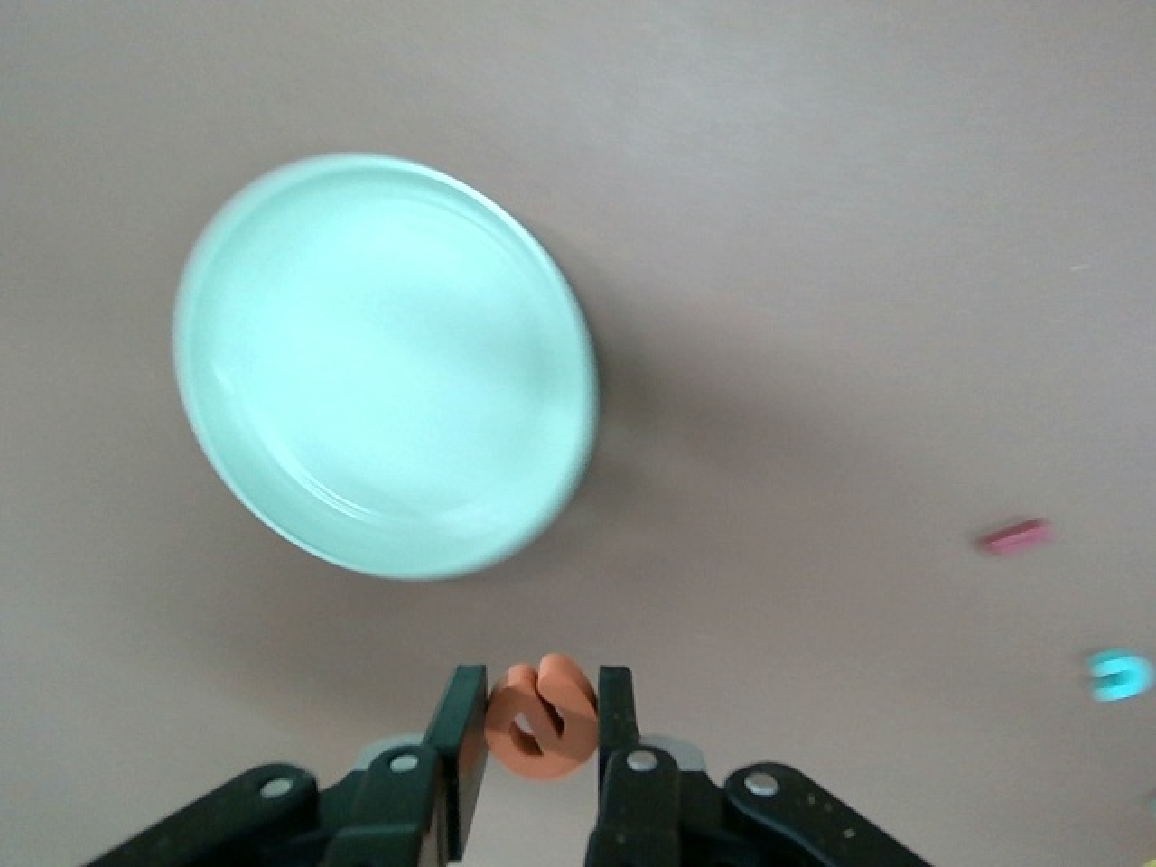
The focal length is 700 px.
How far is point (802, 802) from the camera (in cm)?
10.3
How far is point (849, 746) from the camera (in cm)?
38.3
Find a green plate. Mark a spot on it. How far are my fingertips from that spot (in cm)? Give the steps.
Where the fingertips would meet: pixel (539, 706), depth ≈ 16.4 cm
Green plate: pixel (387, 380), depth ≈ 34.4 cm
Ahead = object depth − fingertip depth = 34.4 − 16.4 = 18.0 cm
Right of the fingertips ≈ -8.6 cm
Down from the fingertips ≈ -9.2 cm
Straight-line distance = √(ahead² + right² + down²) = √(18.0² + (-8.6)² + (-9.2)²) = 22.0 cm
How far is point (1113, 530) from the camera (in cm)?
33.0
